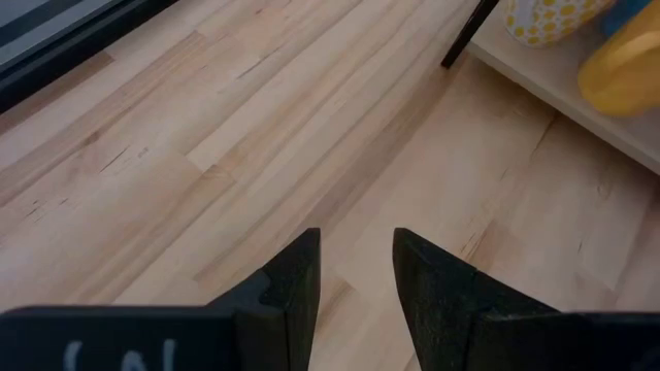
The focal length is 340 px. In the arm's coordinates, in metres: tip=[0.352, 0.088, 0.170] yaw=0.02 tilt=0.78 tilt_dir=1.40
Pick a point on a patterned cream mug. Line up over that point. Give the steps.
Patterned cream mug: at (539, 20)
Going straight down, the gripper lands at: (305, 299)
Offset right in the picture ~ 0.205 m
Offset up in the picture ~ 0.246 m
Picture right, in the arm's axes = (cos(yaw), sin(yaw)) = (cos(0.02), sin(0.02)) = (1.000, 0.020)
Picture up, in the arm's axes = (-sin(yaw), cos(yaw)) = (-0.020, 1.000)
Move = offset right * picture right + offset up * picture up = 0.205 * (1.000, 0.020) + 0.246 * (-0.020, 1.000) = (0.200, 0.250) m
New position = tip + move = (0.352, 0.088) + (0.200, 0.250) = (0.552, 0.338) m
Distance to move = sqrt(0.200**2 + 0.250**2) = 0.320 m
Lined up before moving (within 0.02 m)? 0.320 >= 0.02, so no
